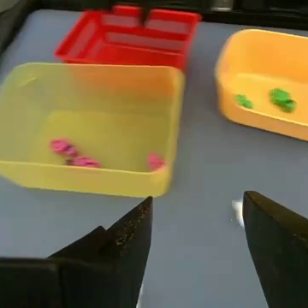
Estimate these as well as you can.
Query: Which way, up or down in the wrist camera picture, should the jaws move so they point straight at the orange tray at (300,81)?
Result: up
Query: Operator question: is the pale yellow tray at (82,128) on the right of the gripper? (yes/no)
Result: no
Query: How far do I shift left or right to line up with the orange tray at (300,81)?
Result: right: 15.5 cm
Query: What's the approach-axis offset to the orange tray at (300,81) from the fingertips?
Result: 25.3 cm
